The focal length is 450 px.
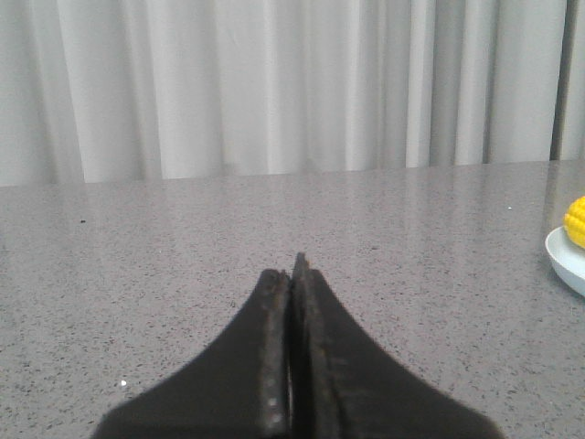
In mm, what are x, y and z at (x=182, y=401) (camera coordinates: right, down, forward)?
(-15, 27, 61)

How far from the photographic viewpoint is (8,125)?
724 mm

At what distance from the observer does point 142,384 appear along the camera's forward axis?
26.0 cm

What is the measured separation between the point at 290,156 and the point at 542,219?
0.397 metres

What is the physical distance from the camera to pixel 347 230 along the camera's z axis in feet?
1.598

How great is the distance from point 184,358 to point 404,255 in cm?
22.3

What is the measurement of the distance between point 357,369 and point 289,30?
69.4 cm

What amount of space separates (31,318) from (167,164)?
433 mm

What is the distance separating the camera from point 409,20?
2.323ft

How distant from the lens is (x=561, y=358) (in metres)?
0.267

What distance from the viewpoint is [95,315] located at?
1.114 ft

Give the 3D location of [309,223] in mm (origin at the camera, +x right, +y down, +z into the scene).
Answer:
(18, 28, 512)

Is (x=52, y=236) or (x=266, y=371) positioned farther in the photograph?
(x=52, y=236)

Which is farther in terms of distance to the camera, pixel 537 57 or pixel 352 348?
pixel 537 57

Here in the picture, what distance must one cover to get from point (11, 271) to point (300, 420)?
0.432 metres

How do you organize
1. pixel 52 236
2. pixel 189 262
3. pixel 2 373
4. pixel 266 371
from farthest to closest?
pixel 52 236 → pixel 189 262 → pixel 2 373 → pixel 266 371

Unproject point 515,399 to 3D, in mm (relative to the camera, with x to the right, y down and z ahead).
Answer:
(116, 104, 236)

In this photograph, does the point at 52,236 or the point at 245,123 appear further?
the point at 245,123

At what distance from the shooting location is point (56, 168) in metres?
0.773

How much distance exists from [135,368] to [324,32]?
1.947 ft

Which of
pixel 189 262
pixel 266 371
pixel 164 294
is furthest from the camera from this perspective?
pixel 189 262

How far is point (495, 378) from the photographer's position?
253 mm

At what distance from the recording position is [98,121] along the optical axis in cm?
72.3
